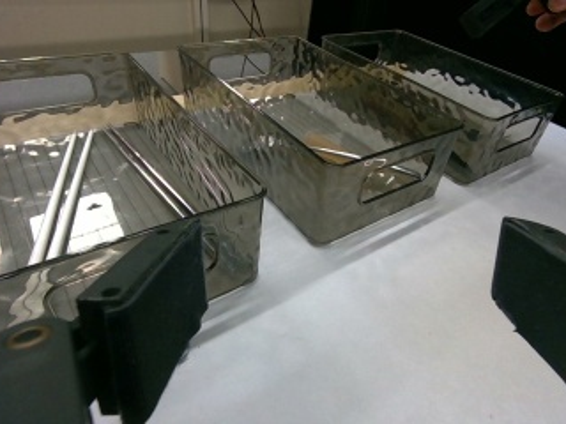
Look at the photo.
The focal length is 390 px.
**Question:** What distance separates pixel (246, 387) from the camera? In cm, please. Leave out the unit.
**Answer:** 21.1

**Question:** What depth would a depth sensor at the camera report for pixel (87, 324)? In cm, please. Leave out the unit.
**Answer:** 6.9

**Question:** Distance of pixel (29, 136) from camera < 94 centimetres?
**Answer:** yes

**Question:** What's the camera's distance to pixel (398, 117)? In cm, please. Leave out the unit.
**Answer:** 37.4

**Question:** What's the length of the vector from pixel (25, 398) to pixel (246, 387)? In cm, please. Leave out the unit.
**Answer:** 17.5

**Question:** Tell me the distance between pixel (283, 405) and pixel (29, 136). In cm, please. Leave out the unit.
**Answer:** 34.7

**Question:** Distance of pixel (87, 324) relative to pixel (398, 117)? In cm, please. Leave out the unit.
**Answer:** 35.9

